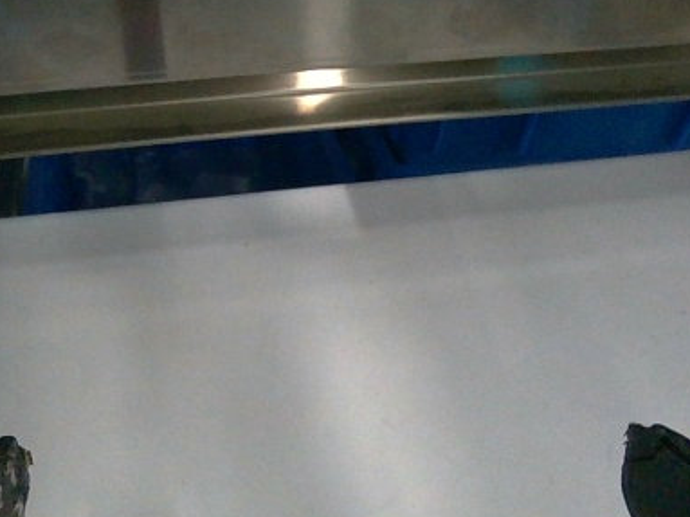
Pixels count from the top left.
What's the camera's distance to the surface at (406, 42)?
12.5 inches.
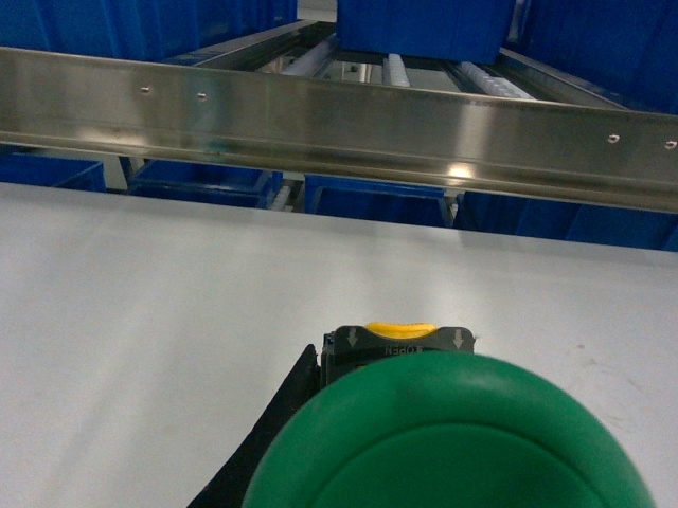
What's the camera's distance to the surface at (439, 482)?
2.5 inches.
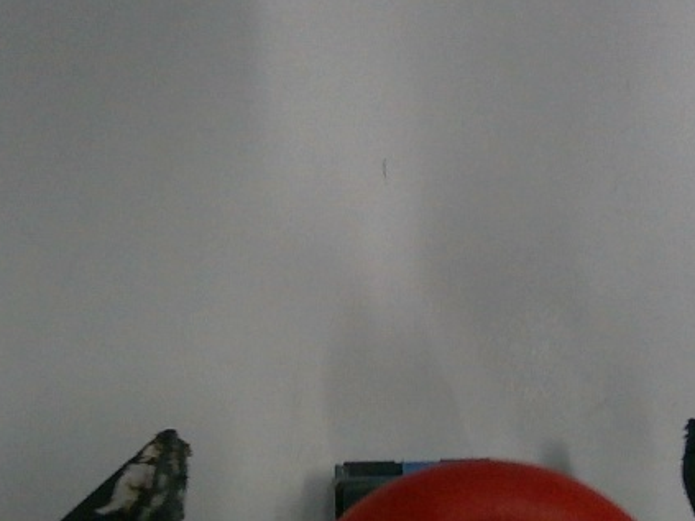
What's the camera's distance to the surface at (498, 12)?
6.1 inches.
